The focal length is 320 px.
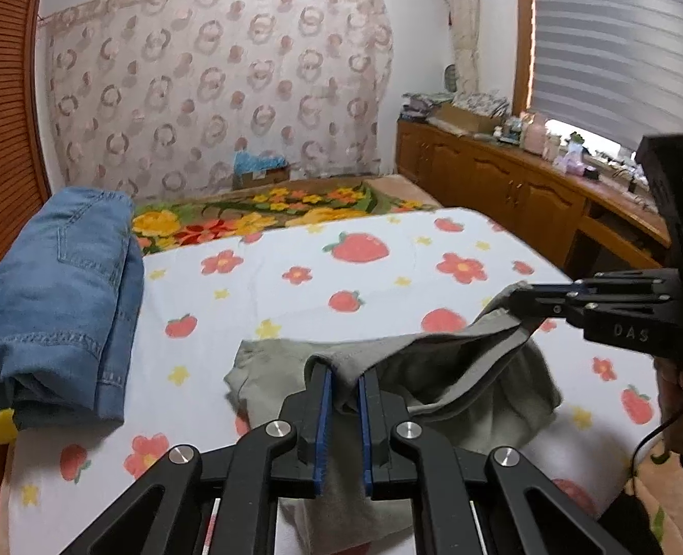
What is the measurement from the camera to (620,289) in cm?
15.8

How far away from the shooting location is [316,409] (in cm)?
8.9

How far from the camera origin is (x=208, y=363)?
249 mm

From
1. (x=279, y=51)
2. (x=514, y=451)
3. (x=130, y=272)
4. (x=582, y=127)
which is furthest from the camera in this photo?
(x=279, y=51)

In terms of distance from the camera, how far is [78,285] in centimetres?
20.1

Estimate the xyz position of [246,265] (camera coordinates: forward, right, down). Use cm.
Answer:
(37.3, -11.4, -1.5)

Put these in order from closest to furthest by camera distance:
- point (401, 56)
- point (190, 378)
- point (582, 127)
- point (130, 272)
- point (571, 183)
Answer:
1. point (190, 378)
2. point (130, 272)
3. point (571, 183)
4. point (582, 127)
5. point (401, 56)

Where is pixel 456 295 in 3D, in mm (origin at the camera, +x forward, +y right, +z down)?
(336, 126, 19)

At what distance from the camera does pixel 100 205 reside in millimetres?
284

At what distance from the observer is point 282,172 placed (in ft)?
6.000

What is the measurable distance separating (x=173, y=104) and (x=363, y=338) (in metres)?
1.977

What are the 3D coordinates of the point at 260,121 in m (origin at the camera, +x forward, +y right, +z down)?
(1.823, -0.519, -0.998)

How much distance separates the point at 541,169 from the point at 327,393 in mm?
1534

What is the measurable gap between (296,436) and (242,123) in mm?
2088

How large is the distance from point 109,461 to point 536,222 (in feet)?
5.373

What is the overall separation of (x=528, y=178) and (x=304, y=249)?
1356 mm

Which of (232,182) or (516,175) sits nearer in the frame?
(516,175)

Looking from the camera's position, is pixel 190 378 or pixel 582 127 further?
pixel 582 127

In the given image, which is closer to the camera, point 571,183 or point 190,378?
point 190,378

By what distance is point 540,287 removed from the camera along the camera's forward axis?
0.182 meters

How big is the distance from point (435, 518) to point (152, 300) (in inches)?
13.97

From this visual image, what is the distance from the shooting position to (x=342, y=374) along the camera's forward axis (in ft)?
0.362

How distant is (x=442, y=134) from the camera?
1.757 metres
